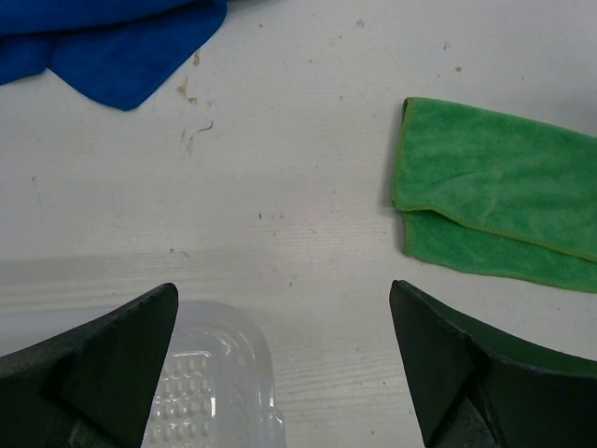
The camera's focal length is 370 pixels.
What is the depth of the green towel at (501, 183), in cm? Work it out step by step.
Actual size ≈ 15.8 cm
Edges: (487, 273), (513, 116)
Apparent size = √((513 − 487)² + (273 − 116)²) = 159 px
Distance from the camera = focal length × actual size ÷ apparent size = 370 × 15.8 ÷ 159 = 36.8 cm
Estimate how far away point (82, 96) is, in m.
0.305
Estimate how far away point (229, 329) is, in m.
0.206
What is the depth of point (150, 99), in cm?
31.3
